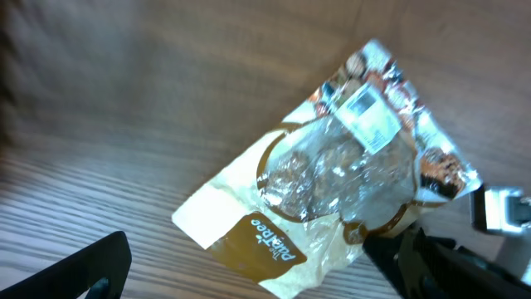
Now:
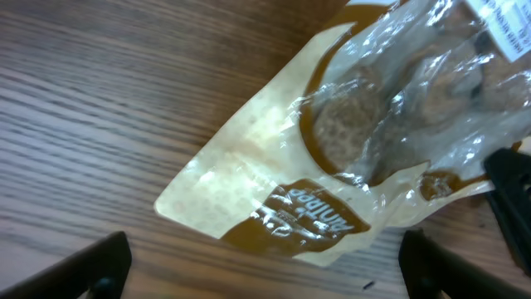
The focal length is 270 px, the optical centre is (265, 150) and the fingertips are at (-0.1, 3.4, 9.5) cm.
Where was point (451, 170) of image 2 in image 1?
[360, 222]
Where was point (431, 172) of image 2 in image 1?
[348, 223]
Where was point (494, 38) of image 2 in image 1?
[360, 142]
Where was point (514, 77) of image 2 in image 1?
[378, 164]
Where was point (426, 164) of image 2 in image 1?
[338, 214]
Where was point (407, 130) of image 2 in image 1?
[325, 191]
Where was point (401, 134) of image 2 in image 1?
[322, 193]
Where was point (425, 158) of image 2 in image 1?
[337, 209]
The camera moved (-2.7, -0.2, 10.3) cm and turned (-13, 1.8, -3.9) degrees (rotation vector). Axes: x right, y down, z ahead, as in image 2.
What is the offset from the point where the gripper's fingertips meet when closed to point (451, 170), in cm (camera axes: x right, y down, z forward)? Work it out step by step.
Same point in image 1: (360, 222)
Lens distortion: small
Corrected for the turn = (360, 222) rotated by (13, -1.8, 3.9) degrees = (345, 164)
Parallax in x = 345 - 451 = -106 px
Pixels from centre = 345 - 265 = 80 px
Depth = (focal length * move right - pixels from centre * move ahead) / parallax = (270 * (-2.7) - 80 * 10.3) / (-106) = (-729 - 824) / (-106) = -1553 / (-106) = 14.7 cm
Right of the camera = (x - centre x) * depth / focal length = (451 - 265) * 14.7 / 270 = 10.1 cm
Down from the camera = (y - centre y) * depth / focal length = (170 - 150) * 14.7 / 270 = 1.1 cm
Offset = (right, down, depth) - fingertips = (10.1, 1.1, 14.7) - (-0.1, 3.4, 9.5) = (10.2, -2.3, 5.2) cm
Between the fingers? no
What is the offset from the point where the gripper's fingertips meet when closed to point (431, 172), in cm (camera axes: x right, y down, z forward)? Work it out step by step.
Same point in image 1: (348, 223)
Lens distortion: small
Corrected for the turn = (348, 223) rotated by (13, -1.8, 3.9) degrees = (333, 165)
Parallax in x = 333 - 431 = -98 px
Pixels from centre = 333 - 265 = 68 px
Depth = (focal length * move right - pixels from centre * move ahead) / parallax = (270 * (-2.7) - 68 * 10.3) / (-98) = (-729 - 700.4) / (-98) = -1429.4 / (-98) = 14.6 cm
Right of the camera = (x - centre x) * depth / focal length = (431 - 265) * 14.6 / 270 = 9.0 cm
Down from the camera = (y - centre y) * depth / focal length = (172 - 150) * 14.6 / 270 = 1.2 cm
Offset = (right, down, depth) - fingertips = (9.0, 1.2, 14.6) - (-0.1, 3.4, 9.5) = (9.1, -2.2, 5.1) cm
Between the fingers? no
